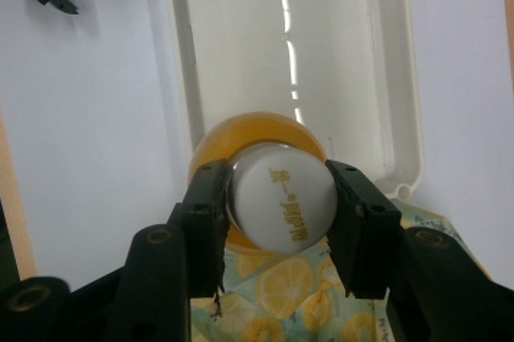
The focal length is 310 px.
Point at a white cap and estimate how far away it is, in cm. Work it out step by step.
Location: (284, 199)
Opposite edges: (229, 198), (336, 198)
Size in the image = 336 − 229 = 107 px
Actual size ≈ 3.1 cm
Distance from the camera = focal length × actual size / size in the image = 310 × 3.1 / 107 = 9.0 cm
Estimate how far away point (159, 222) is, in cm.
28.1
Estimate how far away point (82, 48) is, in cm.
26.1
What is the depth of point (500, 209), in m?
0.337
